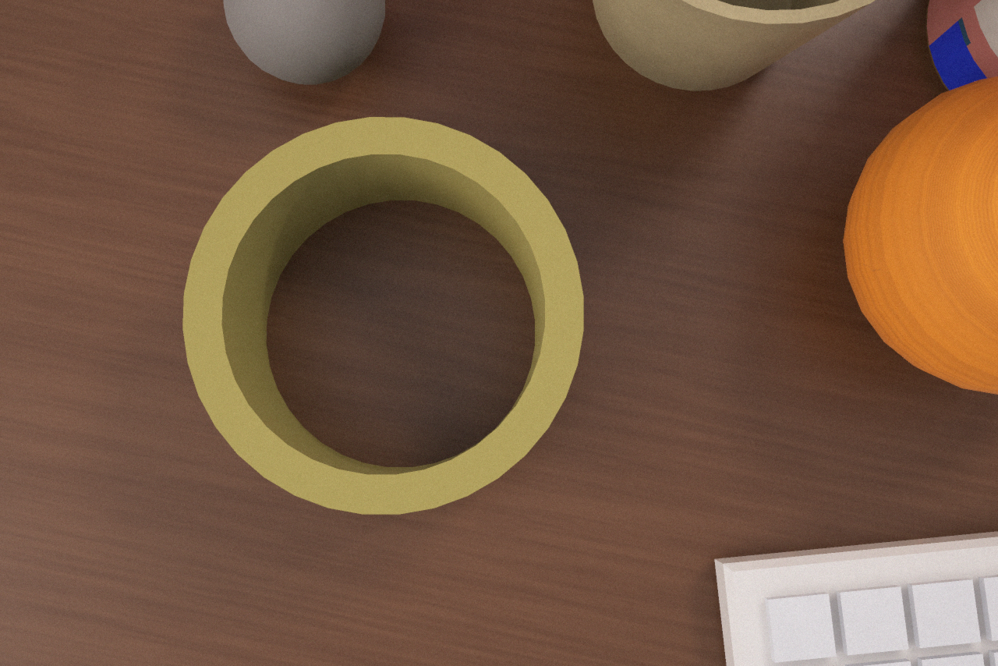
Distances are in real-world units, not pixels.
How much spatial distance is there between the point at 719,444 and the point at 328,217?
12.7 centimetres

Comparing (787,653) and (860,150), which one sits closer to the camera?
(787,653)

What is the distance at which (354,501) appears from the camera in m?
0.23

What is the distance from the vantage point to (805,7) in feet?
0.92

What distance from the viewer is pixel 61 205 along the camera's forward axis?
0.940 ft

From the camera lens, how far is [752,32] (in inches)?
8.66

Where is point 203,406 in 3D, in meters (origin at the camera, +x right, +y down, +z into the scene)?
(-0.083, 0.021, 0.282)

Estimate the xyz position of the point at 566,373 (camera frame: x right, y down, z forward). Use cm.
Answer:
(1.6, 1.0, 23.6)

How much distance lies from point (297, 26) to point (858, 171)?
0.16m

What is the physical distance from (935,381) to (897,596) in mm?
63

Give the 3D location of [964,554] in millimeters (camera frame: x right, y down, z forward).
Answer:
(123, 59, 266)

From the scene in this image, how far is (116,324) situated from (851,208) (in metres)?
0.20

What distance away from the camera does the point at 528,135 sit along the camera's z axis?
0.953 ft

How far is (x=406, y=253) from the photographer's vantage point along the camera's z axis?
0.940 feet

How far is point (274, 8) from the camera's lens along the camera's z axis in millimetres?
252

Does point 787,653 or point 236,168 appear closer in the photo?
point 787,653

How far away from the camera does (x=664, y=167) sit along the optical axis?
0.29m

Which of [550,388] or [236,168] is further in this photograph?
[236,168]

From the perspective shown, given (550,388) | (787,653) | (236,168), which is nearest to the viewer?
(550,388)

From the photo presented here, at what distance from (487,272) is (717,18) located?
0.10m

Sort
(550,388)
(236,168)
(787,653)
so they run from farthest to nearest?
(236,168) > (787,653) > (550,388)

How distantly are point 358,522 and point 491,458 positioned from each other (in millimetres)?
63

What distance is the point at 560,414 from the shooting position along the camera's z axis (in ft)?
0.93
